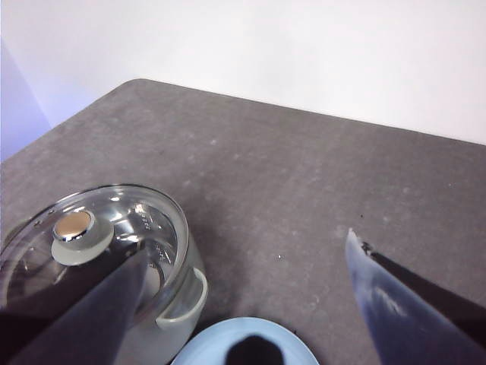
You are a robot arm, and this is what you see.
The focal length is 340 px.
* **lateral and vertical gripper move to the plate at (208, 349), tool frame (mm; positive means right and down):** (-52, 291)
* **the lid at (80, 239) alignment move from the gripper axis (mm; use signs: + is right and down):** (-177, 115)
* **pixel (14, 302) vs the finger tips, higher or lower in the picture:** lower
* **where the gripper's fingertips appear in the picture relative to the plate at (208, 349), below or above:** above
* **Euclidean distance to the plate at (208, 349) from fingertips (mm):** 369
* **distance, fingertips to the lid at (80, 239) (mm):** 292
